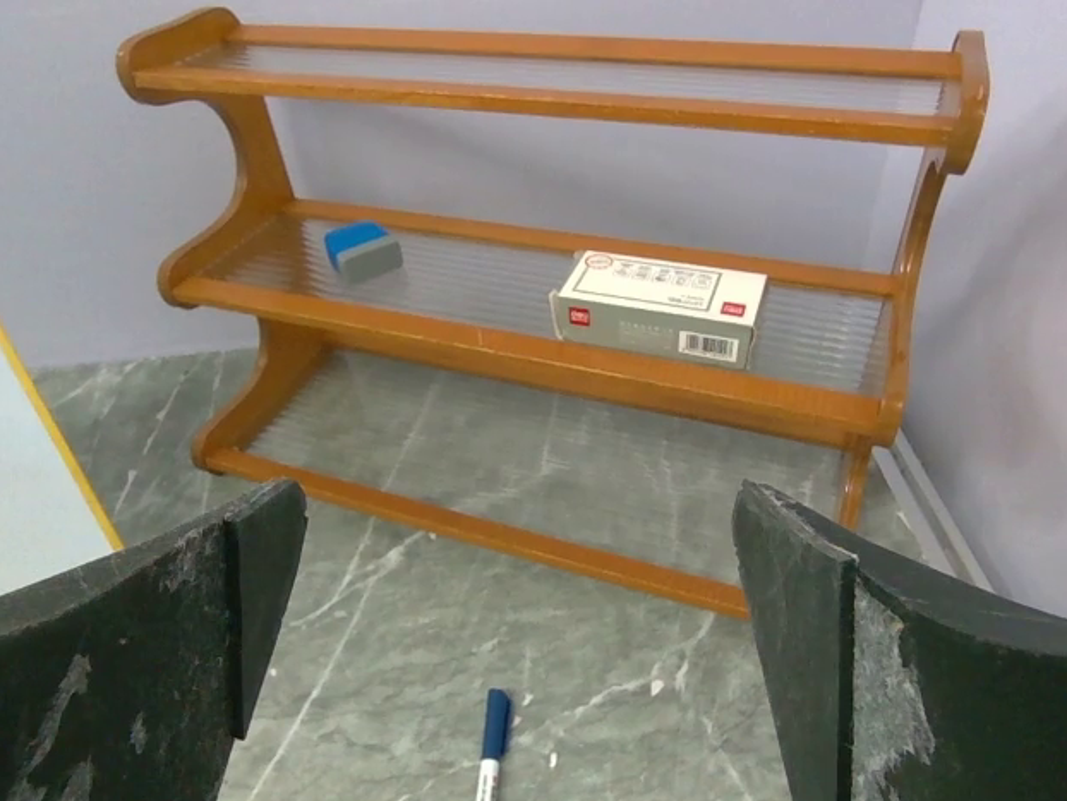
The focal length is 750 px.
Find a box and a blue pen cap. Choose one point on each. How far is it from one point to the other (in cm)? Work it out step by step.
Box: at (635, 304), depth ≈ 41.6 cm
Blue pen cap: at (498, 702), depth ≈ 43.6 cm
Difference across the image ≈ 24.3 cm
Depth difference = 43.6 - 41.6 = 2.0 cm
Distance = √(difference across the image² + depth difference²) = √(24.3² + 2.0²) = 24.4 cm
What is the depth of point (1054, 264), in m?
0.438
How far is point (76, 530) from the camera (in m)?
0.484
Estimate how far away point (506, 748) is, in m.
0.426
